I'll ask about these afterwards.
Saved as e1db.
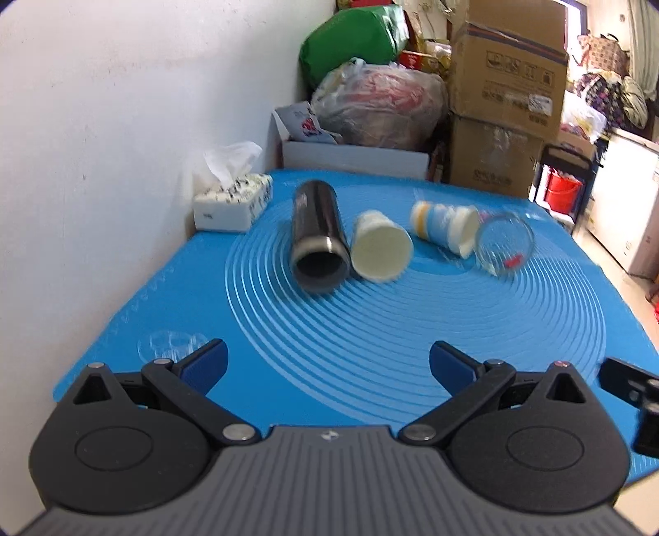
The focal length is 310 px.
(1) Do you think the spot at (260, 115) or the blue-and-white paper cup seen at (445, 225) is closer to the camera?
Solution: The blue-and-white paper cup seen at (445, 225)
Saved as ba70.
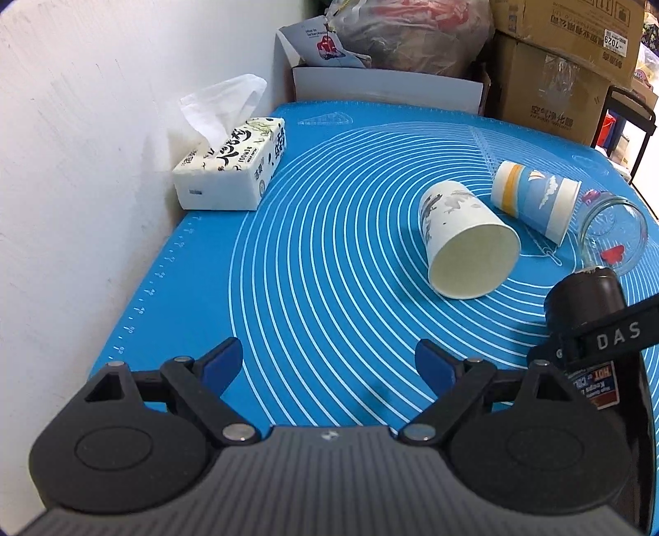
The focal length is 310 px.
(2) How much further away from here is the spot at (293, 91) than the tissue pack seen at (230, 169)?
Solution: 31.8 cm
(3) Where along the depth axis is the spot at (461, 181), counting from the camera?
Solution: 32.4 cm
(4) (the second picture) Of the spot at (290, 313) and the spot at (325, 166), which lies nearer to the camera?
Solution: The spot at (290, 313)
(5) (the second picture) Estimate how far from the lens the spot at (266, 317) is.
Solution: 21.4 cm
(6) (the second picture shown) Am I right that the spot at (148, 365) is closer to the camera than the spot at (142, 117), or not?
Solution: Yep
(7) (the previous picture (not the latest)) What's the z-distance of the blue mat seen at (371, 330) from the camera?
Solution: 28.4 cm
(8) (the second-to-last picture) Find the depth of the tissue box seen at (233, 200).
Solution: 41.3 cm
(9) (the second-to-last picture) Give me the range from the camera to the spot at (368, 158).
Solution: 68.9 cm
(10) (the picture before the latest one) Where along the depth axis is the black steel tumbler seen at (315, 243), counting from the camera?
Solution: 29.7 cm
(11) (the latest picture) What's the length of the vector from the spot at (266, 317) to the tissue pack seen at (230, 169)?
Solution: 14.1 cm
